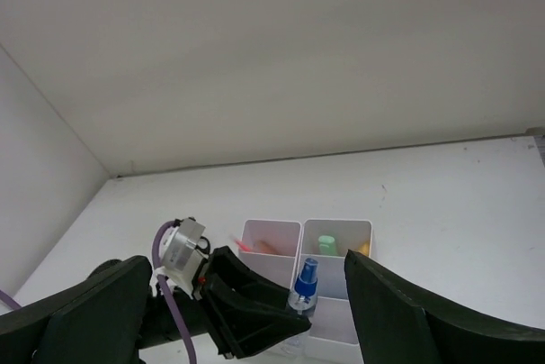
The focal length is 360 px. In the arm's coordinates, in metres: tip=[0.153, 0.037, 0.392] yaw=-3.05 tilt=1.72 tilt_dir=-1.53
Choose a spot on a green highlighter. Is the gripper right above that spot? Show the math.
Green highlighter: pixel (327, 248)
Spot straight below the gripper: below the image
Offset right in the image ≈ 0.013 m
Offset up in the image ≈ 0.236 m
Image right, in the arm's axes = (cos(yaw), sin(yaw)) = (cos(-3.05), sin(-3.05)) = (-0.996, -0.091)
Image up, in the arm's axes = (-sin(yaw), cos(yaw)) = (0.091, -0.996)
Move = offset right × image right + offset up × image up = 0.013 × (-0.996, -0.091) + 0.236 × (0.091, -0.996) = (0.009, -0.236) m
Goal = tip + move = (0.153, 0.037) + (0.009, -0.236) = (0.162, -0.199) m
Distance to move = √(0.009² + (-0.236)²) = 0.236 m
Lined up (within 0.02 m)? 0.236 ≥ 0.02, so no
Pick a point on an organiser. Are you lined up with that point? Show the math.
Organiser: pixel (278, 267)
Spot straight below the gripper: below the image
Offset right in the image ≈ -0.067 m
Offset up in the image ≈ 0.247 m
Image right, in the arm's axes = (cos(yaw), sin(yaw)) = (cos(-3.05), sin(-3.05)) = (-0.996, -0.091)
Image up, in the arm's axes = (-sin(yaw), cos(yaw)) = (0.091, -0.996)
Move = offset right × image right + offset up × image up = -0.067 × (-0.996, -0.091) + 0.247 × (0.091, -0.996) = (0.089, -0.240) m
Goal = tip + move = (0.153, 0.037) + (0.089, -0.240) = (0.242, -0.203) m
Distance to move = √(0.089² + (-0.240)²) = 0.256 m
Lined up (within 0.02 m)? 0.256 ≥ 0.02, so no
